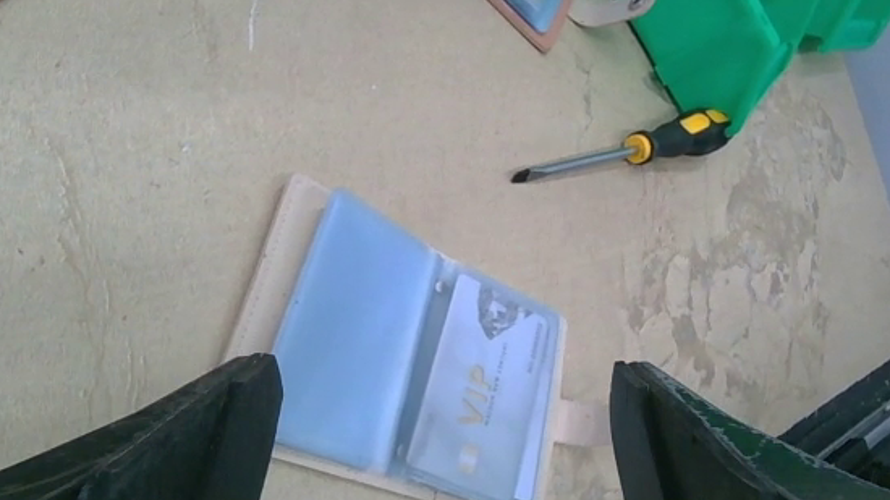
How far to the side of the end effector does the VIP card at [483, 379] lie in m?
right 0.010 meters
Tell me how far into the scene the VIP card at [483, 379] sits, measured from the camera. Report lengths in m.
about 0.302 meters
